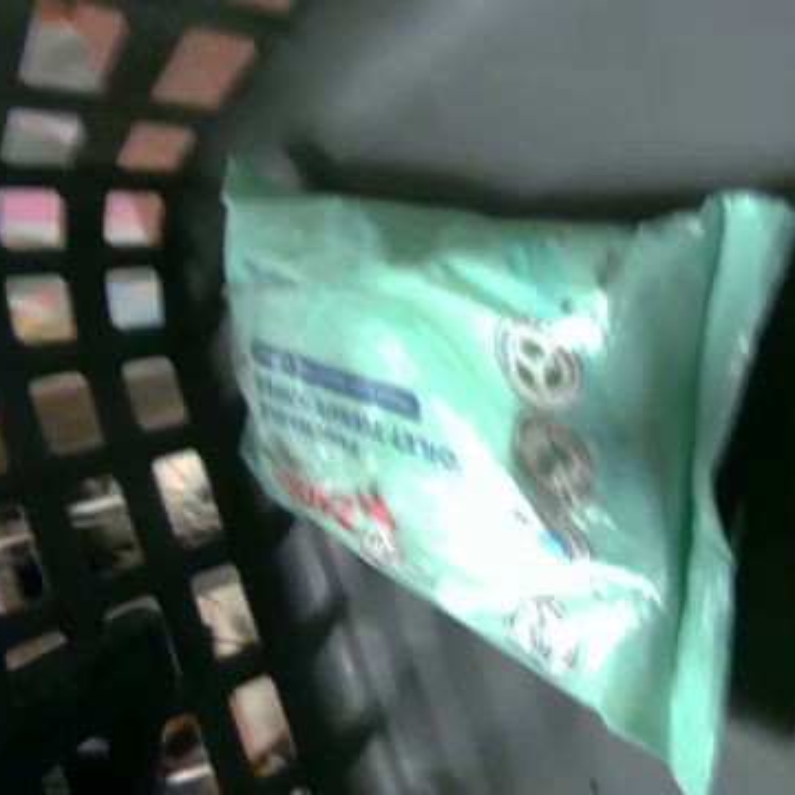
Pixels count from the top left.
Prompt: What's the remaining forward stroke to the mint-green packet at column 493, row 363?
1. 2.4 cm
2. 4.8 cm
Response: 1

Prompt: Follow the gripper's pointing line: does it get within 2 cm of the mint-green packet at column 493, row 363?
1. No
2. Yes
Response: 1

